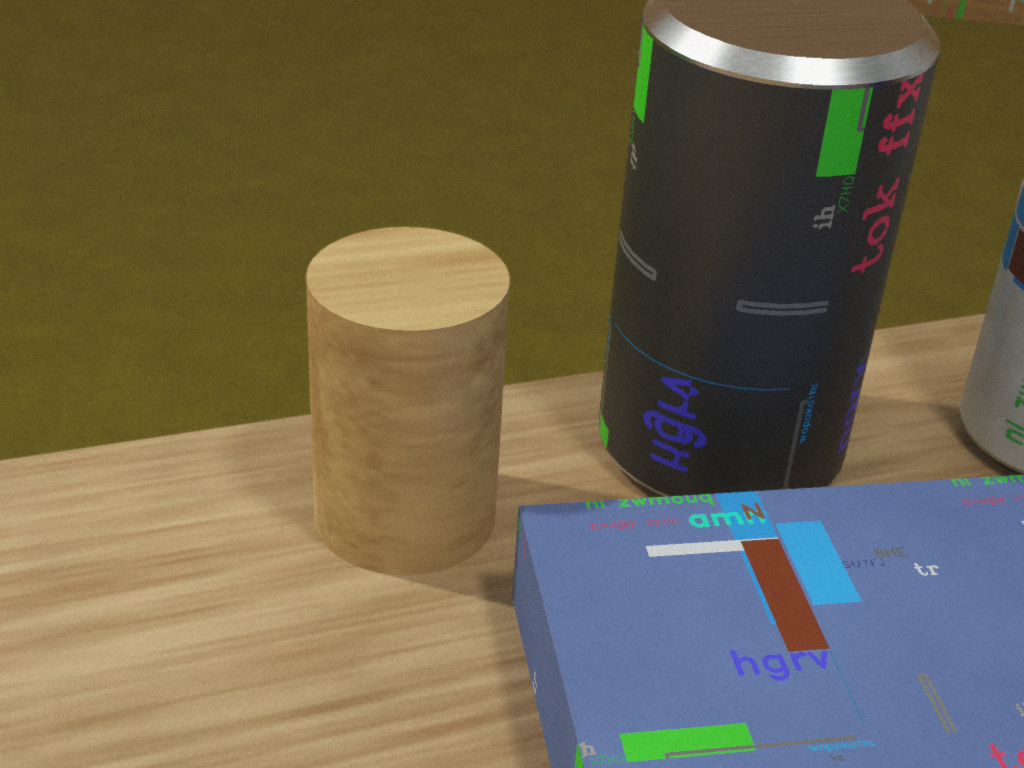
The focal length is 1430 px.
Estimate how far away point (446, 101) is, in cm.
244.7
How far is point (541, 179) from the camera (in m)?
2.223
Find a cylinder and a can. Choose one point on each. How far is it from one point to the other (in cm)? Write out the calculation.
Cylinder: at (406, 396), depth ≈ 30.9 cm
Can: at (757, 235), depth ≈ 31.4 cm
Difference in the image plane ≈ 8.4 cm
Depth difference = 31.4 - 30.9 = 0.5 cm
Total distance = √(difference in the image plane² + depth difference²) = √(8.4² + 0.5²) = 8.4 cm
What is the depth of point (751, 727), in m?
0.267
